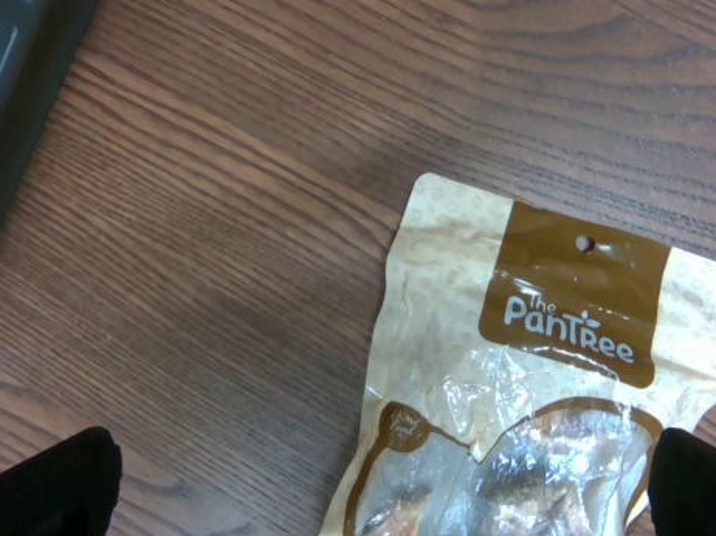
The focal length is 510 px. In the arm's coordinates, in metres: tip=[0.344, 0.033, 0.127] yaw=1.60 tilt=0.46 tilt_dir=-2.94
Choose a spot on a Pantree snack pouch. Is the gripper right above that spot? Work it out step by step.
Pantree snack pouch: at (566, 338)
Going straight down, the gripper lands at: (398, 358)
Gap right in the image ≈ 0.067 m
Gap up in the image ≈ 0.011 m
Image right, in the arm's axes = (cos(yaw), sin(yaw)) = (cos(1.60), sin(1.60)) = (-0.029, 1.000)
Image up, in the arm's axes = (-sin(yaw), cos(yaw)) = (-1.000, -0.029)
Move = gap right × image right + gap up × image up = 0.067 × (-0.029, 1.000) + 0.011 × (-1.000, -0.029) = (-0.013, 0.067) m
Goal = tip + move = (0.344, 0.033) + (-0.013, 0.067) = (0.331, 0.100) m
Length of the move = √((-0.013)² + 0.067²) = 0.068 m
Lined up (within 0.02 m)? 0.068 ≥ 0.02, so no
